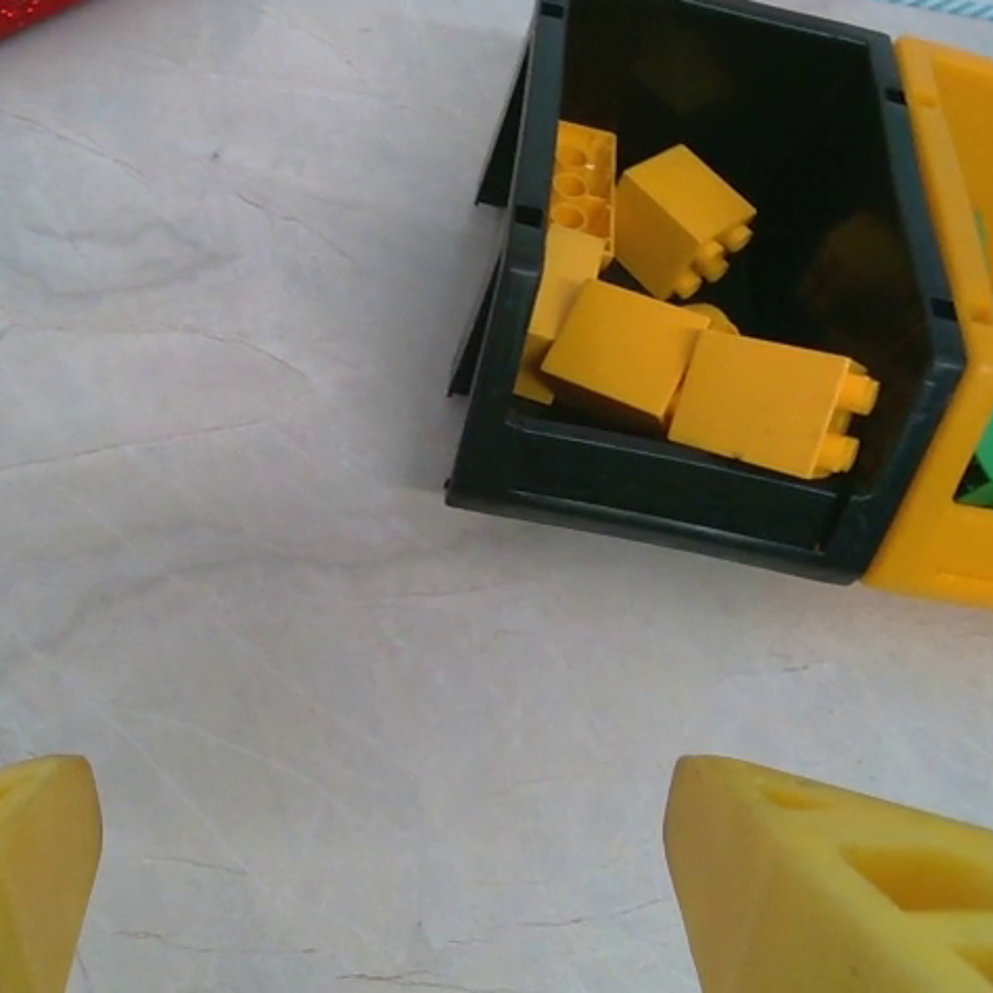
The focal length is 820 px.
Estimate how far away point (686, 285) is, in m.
0.293
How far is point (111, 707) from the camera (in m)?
0.213
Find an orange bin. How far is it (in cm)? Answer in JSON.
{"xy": [985, 116], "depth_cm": 27.6}
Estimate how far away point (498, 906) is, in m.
0.205
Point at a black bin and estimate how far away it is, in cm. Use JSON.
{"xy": [787, 99], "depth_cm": 28.5}
